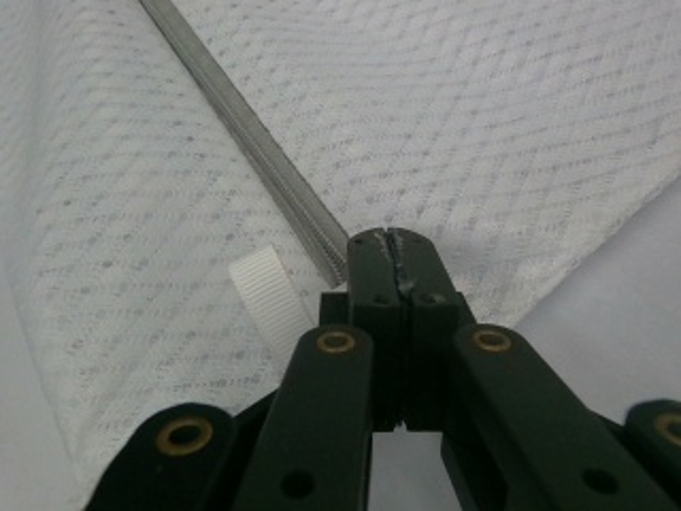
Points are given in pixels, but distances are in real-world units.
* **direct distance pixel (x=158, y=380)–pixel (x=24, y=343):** 6 centimetres
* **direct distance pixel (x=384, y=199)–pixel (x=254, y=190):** 3 centimetres
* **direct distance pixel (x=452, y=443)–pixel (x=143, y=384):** 6 centimetres
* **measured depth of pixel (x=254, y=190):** 12 centimetres
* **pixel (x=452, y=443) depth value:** 7 centimetres
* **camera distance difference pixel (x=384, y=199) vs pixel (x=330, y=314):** 3 centimetres
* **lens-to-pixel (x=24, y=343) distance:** 13 centimetres
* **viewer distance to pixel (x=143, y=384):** 10 centimetres
